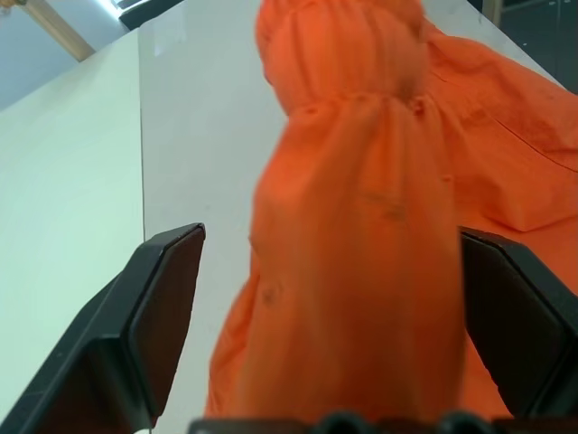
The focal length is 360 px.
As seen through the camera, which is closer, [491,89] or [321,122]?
[321,122]

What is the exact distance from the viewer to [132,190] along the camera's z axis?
1.352 feet

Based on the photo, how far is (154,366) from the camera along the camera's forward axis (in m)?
0.067

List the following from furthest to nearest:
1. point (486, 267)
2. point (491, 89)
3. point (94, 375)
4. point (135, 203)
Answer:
point (135, 203), point (491, 89), point (486, 267), point (94, 375)

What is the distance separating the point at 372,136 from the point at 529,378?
5.7cm

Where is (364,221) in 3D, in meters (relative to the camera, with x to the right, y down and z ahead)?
(0.015, 0.001, 0.074)

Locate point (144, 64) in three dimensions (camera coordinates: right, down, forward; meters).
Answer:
(-0.231, -0.238, 0.561)

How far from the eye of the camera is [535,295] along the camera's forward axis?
0.219 feet

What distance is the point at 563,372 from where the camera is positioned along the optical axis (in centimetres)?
6.3

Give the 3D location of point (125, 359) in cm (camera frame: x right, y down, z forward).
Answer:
(-2.9, 2.5, 6.1)

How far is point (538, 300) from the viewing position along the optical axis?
66 millimetres

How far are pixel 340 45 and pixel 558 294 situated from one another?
0.071 m

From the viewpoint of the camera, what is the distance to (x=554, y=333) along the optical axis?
0.062 m

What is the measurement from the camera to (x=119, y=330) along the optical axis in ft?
0.195

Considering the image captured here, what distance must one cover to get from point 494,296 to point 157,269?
0.072 m

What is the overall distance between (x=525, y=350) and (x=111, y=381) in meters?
0.078

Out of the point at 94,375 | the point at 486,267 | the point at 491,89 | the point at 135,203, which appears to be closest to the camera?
the point at 94,375

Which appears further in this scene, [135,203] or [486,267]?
[135,203]

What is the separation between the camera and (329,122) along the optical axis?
0.080 metres

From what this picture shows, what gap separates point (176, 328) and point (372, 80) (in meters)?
0.073

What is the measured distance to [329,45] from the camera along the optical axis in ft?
0.289

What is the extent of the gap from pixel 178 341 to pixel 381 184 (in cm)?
5.7
